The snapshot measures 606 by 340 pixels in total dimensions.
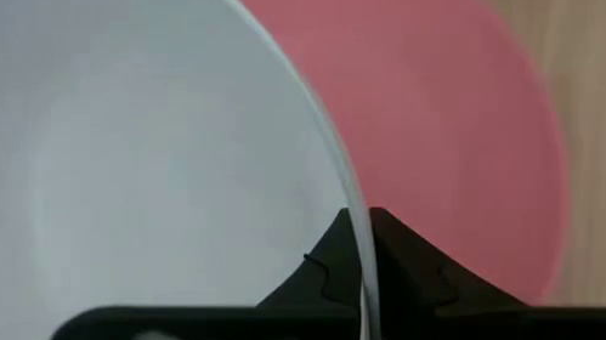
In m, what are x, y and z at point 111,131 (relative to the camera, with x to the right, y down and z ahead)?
(-0.070, -0.014, 0.146)

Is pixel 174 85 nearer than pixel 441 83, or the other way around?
pixel 174 85

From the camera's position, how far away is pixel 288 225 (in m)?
0.12

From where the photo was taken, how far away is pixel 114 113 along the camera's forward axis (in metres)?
0.14

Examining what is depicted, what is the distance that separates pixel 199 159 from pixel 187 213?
2.0 cm

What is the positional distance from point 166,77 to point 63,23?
0.04 m

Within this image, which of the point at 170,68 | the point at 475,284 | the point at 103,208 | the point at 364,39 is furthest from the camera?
the point at 364,39

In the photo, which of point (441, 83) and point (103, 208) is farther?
point (441, 83)

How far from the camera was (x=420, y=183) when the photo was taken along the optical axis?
192 millimetres

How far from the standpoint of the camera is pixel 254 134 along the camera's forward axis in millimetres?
124

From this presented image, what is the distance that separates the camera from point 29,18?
135 millimetres

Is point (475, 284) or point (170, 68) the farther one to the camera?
point (170, 68)

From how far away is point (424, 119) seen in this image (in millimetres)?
197

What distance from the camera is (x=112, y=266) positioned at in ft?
0.50

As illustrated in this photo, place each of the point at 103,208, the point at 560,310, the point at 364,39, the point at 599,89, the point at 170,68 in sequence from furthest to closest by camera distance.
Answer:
the point at 364,39, the point at 599,89, the point at 103,208, the point at 170,68, the point at 560,310

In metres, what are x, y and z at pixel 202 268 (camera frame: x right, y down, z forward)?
(-0.035, 0.035, 0.141)

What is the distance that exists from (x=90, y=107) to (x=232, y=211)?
0.07 m

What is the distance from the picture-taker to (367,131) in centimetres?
20.4

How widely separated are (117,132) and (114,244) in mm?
42

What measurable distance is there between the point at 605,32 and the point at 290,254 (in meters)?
0.18

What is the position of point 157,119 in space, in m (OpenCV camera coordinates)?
(-0.051, -0.018, 0.139)

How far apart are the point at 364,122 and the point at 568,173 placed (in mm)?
99

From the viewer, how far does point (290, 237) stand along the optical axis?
125 mm
